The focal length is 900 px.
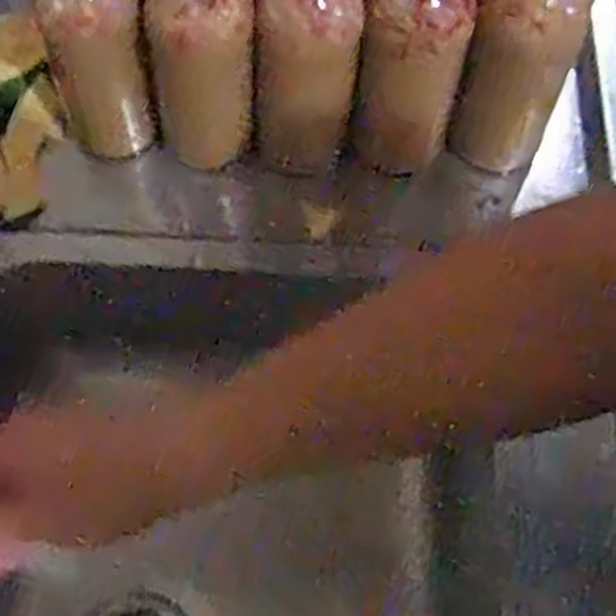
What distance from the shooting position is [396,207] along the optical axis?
77.5 centimetres

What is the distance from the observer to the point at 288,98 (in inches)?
27.51

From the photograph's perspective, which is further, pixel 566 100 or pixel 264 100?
pixel 566 100

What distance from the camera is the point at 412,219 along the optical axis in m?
0.782

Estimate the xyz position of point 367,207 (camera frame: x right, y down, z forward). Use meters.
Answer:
(0.051, -0.086, 0.772)

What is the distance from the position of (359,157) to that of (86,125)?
0.769 feet

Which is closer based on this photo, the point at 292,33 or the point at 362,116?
the point at 292,33

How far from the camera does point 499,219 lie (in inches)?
31.15

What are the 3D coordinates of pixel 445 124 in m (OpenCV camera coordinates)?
(0.110, -0.147, 0.724)

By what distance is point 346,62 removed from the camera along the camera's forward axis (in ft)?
2.181

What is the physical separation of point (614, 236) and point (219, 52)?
0.376 m

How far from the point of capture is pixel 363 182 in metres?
0.761

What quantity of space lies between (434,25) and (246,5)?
134 millimetres

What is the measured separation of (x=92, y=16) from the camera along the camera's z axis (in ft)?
2.036

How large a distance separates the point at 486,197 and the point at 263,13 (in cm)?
26.2

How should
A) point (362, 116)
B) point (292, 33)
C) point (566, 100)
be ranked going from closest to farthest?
1. point (292, 33)
2. point (362, 116)
3. point (566, 100)

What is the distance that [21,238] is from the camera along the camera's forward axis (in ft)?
2.400

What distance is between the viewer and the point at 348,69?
671 mm

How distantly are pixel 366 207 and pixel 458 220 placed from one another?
82 mm

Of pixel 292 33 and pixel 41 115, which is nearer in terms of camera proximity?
pixel 292 33

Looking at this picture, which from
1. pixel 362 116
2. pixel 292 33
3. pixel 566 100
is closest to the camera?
pixel 292 33

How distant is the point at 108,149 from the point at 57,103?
5.9cm

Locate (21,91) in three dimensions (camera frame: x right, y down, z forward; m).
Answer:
(-0.239, -0.180, 0.735)
